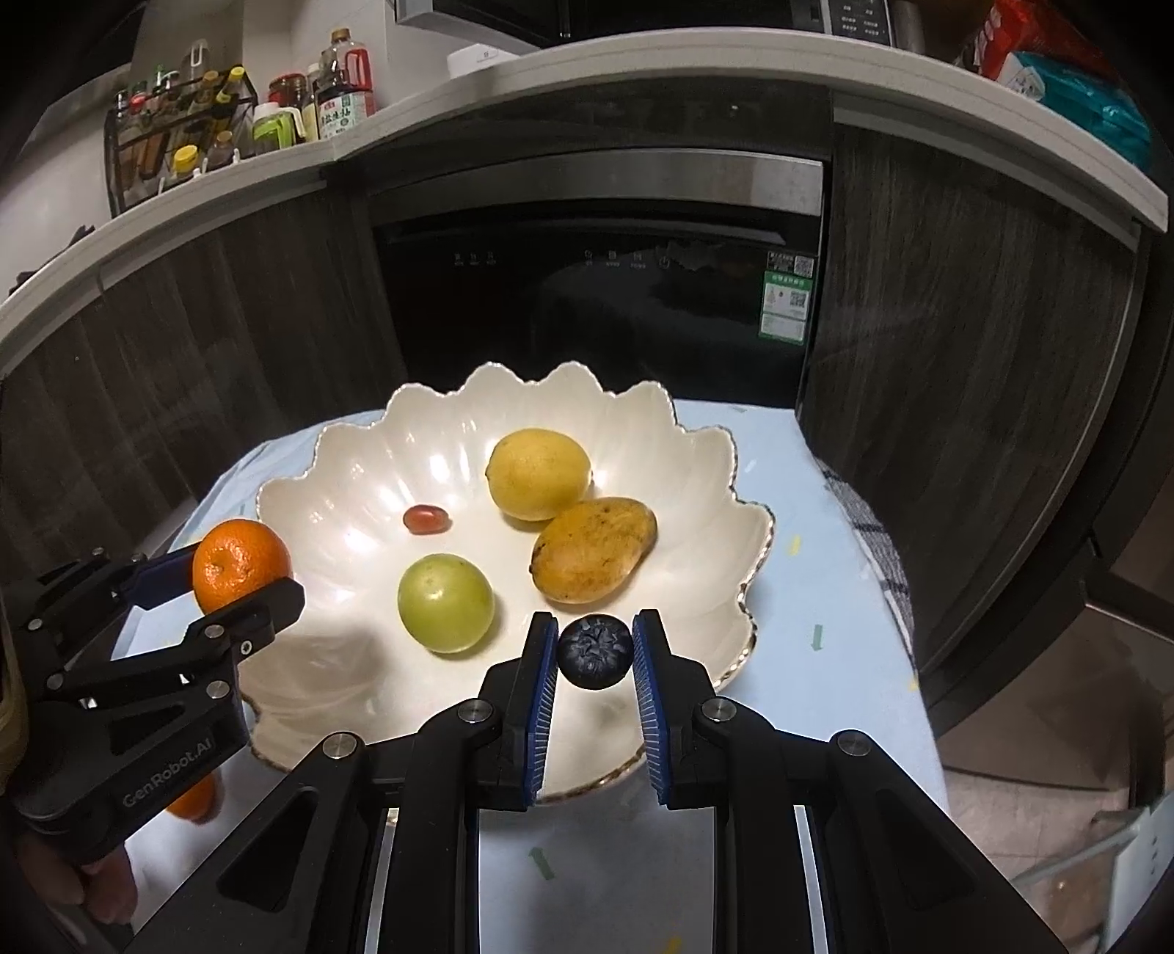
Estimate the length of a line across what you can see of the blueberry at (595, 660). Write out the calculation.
True size ≈ 2.0 cm
Edges: (595, 613), (595, 690)
Size in pixels = 690 − 613 = 77 px
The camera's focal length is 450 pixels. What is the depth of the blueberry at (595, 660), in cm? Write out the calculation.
Distance from the camera = focal length × true size / size in pixels = 450 × 2.0 / 77 = 11.7 cm
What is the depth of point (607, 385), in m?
0.516
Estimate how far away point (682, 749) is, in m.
0.072
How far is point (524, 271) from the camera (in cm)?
46.0
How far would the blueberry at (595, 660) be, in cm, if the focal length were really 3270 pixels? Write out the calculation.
Distance from the camera = focal length × true size / size in pixels = 3270 × 2.0 / 77 = 84.9 cm
